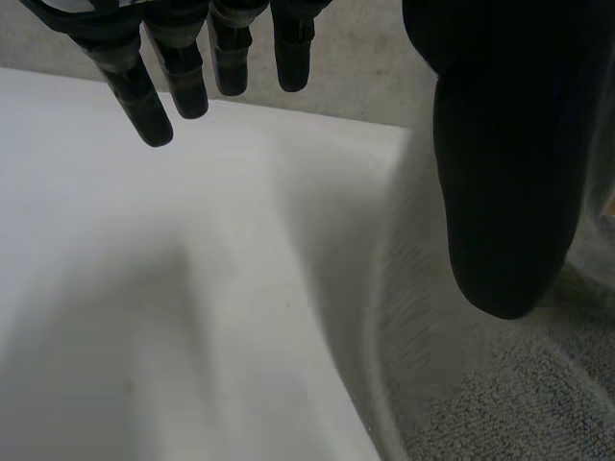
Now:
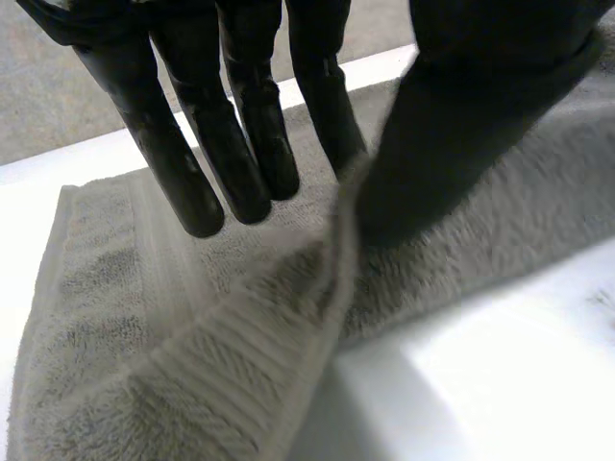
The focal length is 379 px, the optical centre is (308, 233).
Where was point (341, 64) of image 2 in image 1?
[275, 109]
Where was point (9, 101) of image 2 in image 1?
out of view
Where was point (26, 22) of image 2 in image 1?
out of view
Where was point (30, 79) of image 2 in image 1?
out of view
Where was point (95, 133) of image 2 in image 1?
out of view
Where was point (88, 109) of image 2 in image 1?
out of view
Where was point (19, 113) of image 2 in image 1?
out of view
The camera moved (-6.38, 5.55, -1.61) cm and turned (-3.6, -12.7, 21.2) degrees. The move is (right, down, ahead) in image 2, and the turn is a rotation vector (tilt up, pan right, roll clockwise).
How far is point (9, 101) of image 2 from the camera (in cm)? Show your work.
In image 1: out of view, so can't triangulate
Estimated depth ≈ 57.3 cm
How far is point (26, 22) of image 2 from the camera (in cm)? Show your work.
In image 1: out of view, so can't triangulate
Estimated depth ≈ 54.1 cm
